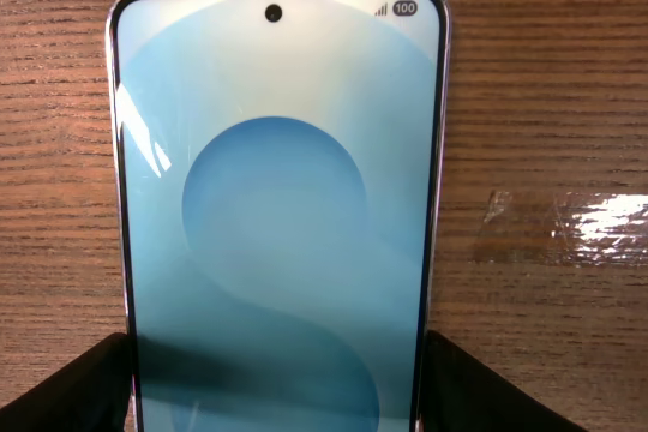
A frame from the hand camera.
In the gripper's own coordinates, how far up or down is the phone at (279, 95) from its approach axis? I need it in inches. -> up: 2.3
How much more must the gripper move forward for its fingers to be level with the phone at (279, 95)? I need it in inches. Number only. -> 0.5
